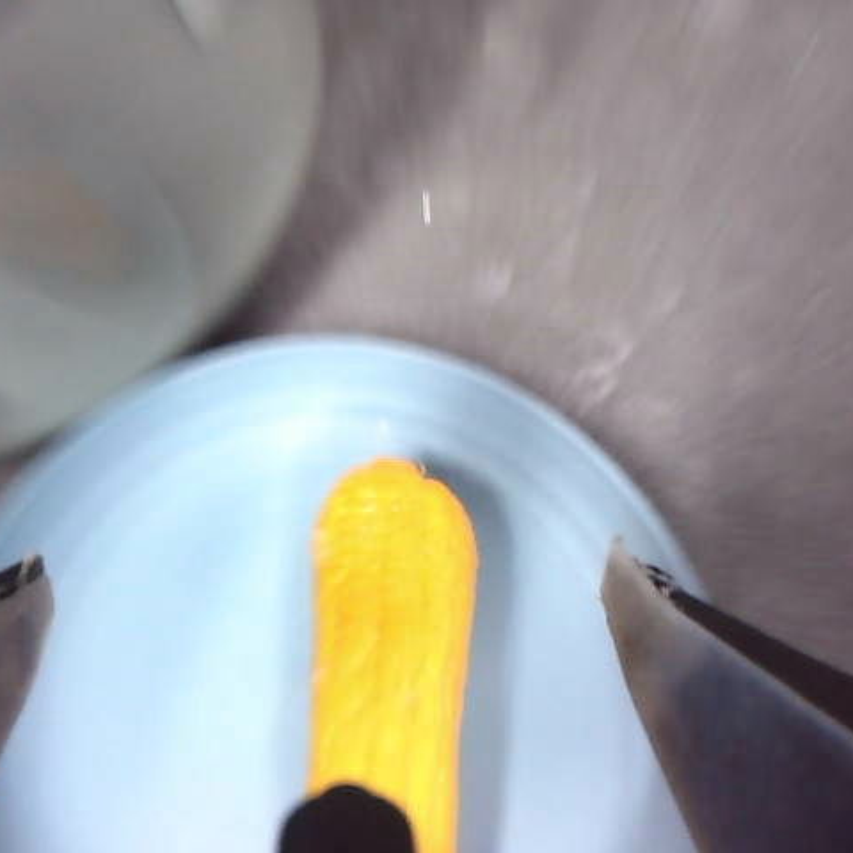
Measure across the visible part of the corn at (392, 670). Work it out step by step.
Real span ≈ 7.9 cm
Edge pixels: (389, 799), (397, 458)
Span in pixels = √((397 − 389)² + (799 − 458)²) = 341 px
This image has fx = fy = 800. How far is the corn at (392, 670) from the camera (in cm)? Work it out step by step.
Distance from the camera = focal length × real span ÷ span in pixels = 800 × 7.9 ÷ 341 = 18.5 cm
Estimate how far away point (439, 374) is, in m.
0.224
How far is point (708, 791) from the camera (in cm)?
5.9
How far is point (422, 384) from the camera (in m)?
0.228
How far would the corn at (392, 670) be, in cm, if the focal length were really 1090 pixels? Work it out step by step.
Distance from the camera = focal length × real span ÷ span in pixels = 1090 × 7.9 ÷ 341 = 25.3 cm
